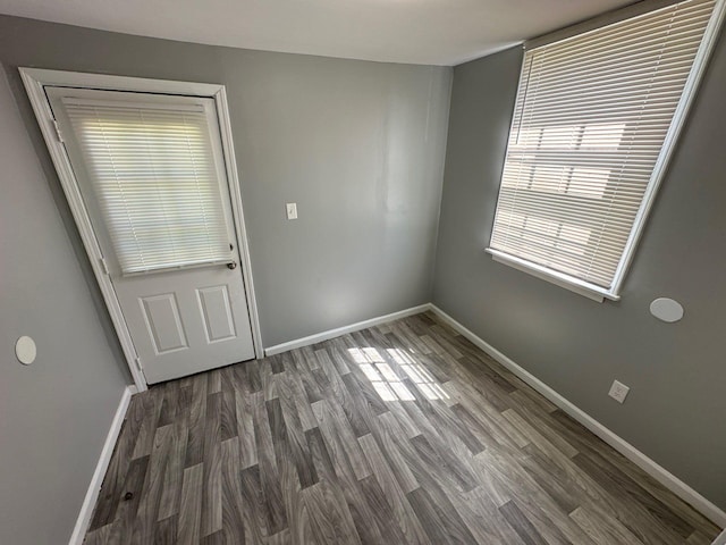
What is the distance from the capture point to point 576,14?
1442 millimetres

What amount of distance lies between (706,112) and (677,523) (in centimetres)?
187

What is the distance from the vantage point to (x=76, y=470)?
1.40 metres

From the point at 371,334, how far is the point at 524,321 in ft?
4.30

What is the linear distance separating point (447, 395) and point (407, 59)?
243 cm

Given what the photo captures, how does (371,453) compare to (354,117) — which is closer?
(371,453)

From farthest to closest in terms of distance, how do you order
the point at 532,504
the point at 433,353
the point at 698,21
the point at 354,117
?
1. the point at 433,353
2. the point at 354,117
3. the point at 532,504
4. the point at 698,21

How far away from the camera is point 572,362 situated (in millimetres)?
1911

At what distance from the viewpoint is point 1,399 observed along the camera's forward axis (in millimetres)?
1060

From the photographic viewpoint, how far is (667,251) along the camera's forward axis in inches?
55.2

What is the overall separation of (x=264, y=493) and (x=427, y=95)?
2.89m

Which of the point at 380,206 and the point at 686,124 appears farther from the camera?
the point at 380,206

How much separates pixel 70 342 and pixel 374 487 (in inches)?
69.6

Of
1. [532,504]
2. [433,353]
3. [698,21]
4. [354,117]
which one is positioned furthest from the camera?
[433,353]

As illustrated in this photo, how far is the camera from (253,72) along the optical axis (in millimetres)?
1821

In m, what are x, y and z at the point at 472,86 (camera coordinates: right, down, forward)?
(0.83, -1.41, 2.23)

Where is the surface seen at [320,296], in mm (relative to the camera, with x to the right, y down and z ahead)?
(-374, 214, 2584)

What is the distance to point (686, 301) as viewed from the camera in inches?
54.0

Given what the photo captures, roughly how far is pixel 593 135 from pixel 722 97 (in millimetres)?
450

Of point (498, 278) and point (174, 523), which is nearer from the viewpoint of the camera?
point (174, 523)

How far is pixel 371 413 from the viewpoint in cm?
199

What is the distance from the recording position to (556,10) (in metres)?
1.39

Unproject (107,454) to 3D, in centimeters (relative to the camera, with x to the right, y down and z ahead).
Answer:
(-146, 104, 168)
